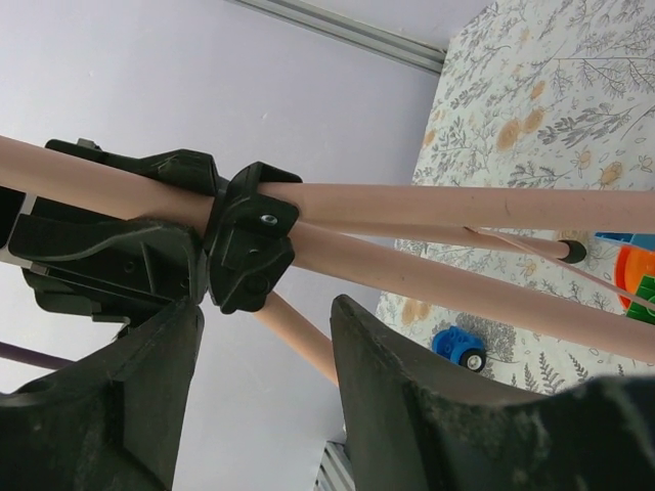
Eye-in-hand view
Query: Compared with the jaws, is the floral cloth at [561, 115] on the left or the right?
Result: right
Query: What's the approach-axis offset to the floral cloth at [561, 115] from the fingertips (cm)? Number only.
Result: 30.9
